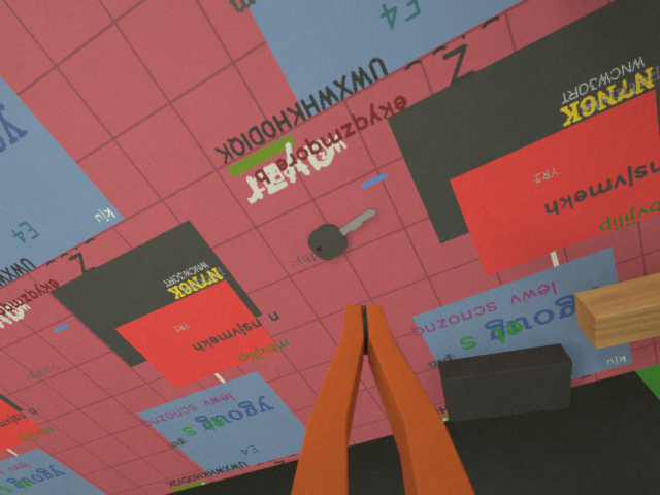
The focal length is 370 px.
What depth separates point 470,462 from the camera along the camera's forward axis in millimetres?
577

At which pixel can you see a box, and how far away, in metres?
[506, 383], 0.288 metres

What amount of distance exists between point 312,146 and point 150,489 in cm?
45.6

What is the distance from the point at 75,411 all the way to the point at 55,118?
0.971 feet

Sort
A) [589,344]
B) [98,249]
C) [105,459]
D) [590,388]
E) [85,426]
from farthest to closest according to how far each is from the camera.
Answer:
[590,388]
[105,459]
[85,426]
[589,344]
[98,249]

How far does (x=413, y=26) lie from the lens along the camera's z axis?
0.620 feet

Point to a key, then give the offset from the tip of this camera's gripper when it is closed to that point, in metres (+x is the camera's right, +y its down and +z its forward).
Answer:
(334, 236), offset (-0.012, -0.039, 0.086)

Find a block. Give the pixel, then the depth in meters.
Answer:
(620, 311), 0.240 meters

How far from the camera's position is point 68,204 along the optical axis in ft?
0.821

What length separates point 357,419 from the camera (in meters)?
0.351

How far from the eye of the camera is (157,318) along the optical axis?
29.8cm

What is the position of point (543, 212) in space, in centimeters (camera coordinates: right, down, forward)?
(13.8, -2.2, 23.7)

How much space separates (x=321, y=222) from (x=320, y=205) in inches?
0.48

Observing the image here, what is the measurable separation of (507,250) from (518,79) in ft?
0.356

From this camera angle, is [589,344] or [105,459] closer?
[589,344]

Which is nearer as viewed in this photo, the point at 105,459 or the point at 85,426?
the point at 85,426

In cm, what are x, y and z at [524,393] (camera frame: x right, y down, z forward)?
(15.6, 11.7, 29.3)

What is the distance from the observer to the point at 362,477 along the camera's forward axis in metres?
0.641

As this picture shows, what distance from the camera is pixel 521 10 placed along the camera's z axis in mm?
184

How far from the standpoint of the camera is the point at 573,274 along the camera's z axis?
0.851 feet
